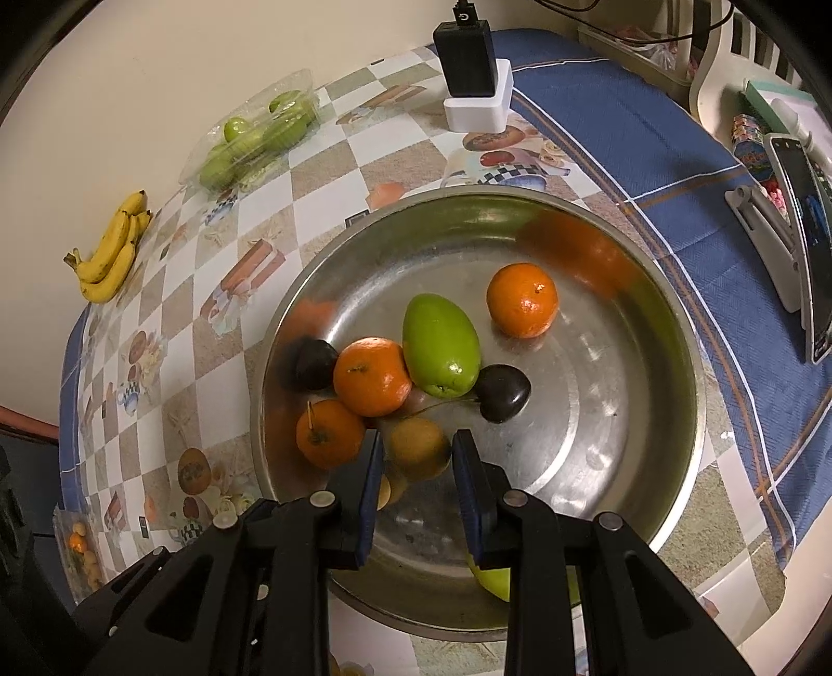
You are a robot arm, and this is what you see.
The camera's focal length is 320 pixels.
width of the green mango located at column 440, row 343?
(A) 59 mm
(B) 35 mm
B
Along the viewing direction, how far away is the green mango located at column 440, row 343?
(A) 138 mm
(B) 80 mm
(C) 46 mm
A
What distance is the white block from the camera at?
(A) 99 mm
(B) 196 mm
B
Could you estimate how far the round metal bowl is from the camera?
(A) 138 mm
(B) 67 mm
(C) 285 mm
A
